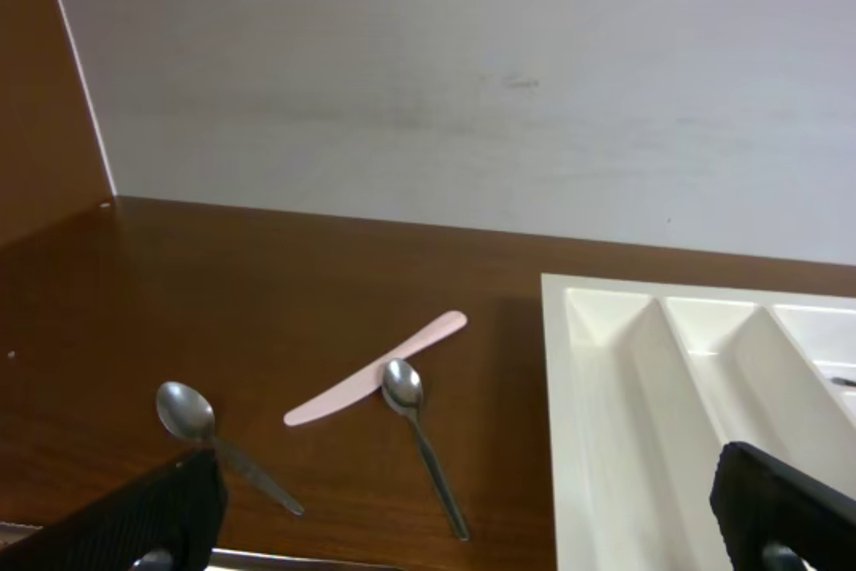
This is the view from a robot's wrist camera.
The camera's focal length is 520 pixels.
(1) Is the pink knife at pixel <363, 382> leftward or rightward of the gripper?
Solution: left
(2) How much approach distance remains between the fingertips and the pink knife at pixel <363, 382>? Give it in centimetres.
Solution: 23.4 cm
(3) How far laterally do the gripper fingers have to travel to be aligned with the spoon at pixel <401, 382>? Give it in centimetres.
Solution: 4.8 cm left
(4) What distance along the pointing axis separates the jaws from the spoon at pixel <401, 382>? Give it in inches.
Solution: 8.5 in
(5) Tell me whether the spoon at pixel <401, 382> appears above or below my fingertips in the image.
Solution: above
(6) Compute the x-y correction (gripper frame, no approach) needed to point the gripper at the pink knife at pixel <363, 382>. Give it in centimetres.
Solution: 7.9 cm left, 15.1 cm down
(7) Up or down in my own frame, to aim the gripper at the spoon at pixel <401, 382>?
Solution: down
